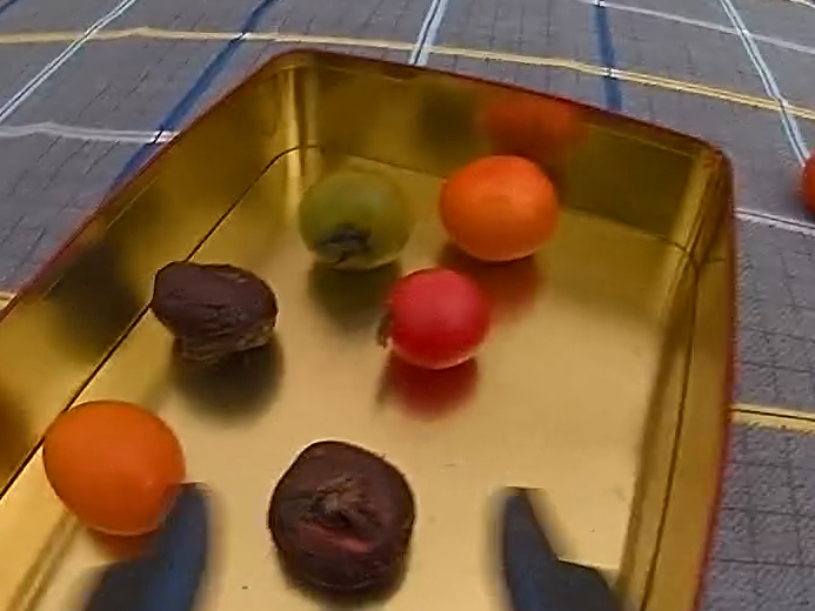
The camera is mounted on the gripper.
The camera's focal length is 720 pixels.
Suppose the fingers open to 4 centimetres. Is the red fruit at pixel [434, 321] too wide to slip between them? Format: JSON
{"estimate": false}
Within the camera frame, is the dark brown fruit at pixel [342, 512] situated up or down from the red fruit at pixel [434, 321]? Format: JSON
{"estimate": "down"}
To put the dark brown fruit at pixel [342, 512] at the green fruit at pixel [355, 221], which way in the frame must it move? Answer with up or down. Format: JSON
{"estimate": "up"}
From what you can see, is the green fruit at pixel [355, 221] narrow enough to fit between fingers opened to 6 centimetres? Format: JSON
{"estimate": true}
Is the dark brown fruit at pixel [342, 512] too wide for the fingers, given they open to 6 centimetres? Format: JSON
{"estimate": false}
